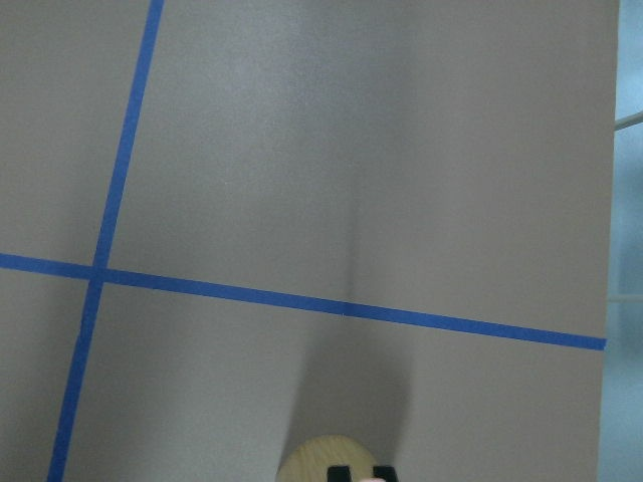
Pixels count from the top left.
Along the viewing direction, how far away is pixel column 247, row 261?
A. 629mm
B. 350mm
B.

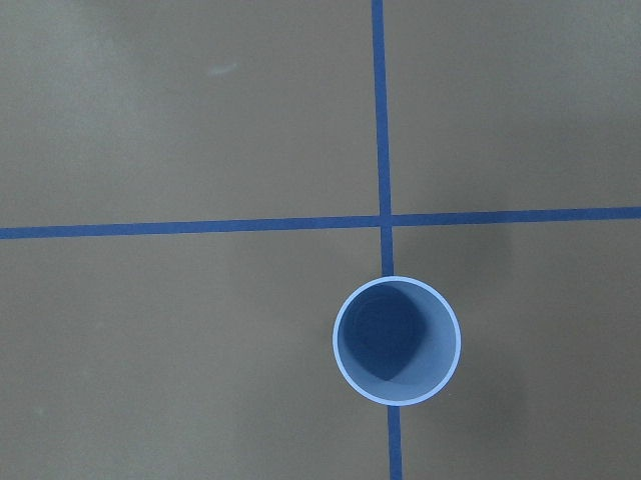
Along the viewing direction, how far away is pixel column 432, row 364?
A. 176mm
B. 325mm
B.

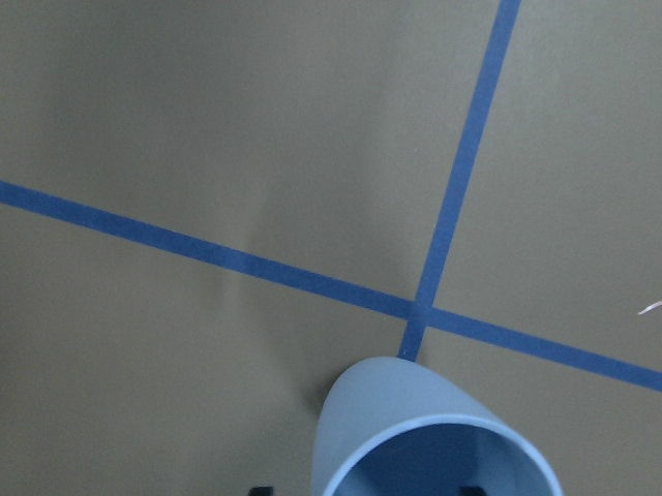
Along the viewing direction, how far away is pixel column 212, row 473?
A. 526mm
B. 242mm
B.

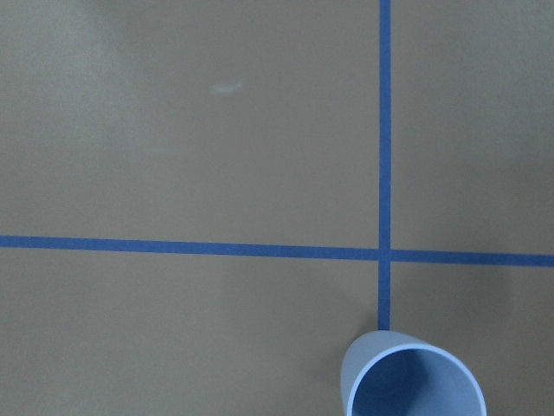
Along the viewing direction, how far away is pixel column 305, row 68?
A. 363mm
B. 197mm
A.

